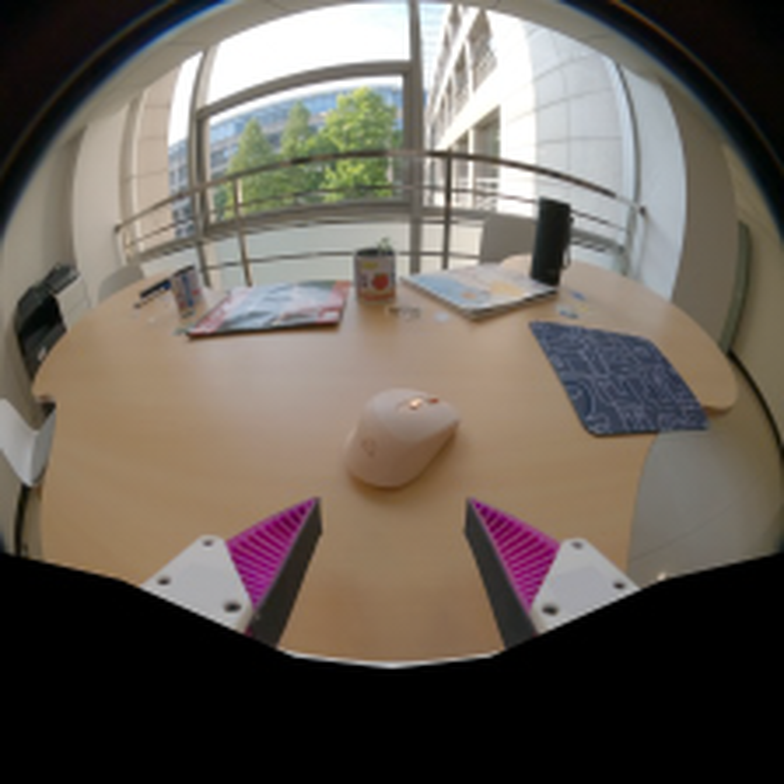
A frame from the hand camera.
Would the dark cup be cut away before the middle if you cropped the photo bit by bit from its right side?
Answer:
yes
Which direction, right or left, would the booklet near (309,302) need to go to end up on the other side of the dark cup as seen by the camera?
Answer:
right
